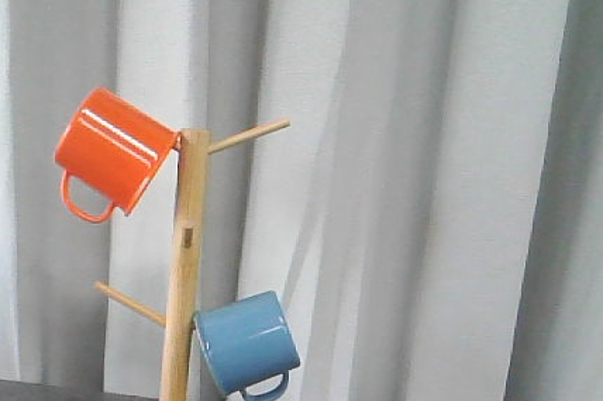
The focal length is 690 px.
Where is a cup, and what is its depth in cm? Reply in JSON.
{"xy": [243, 335], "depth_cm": 52.4}
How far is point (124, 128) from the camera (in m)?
0.490
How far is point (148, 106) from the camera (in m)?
0.649
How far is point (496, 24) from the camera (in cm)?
59.1
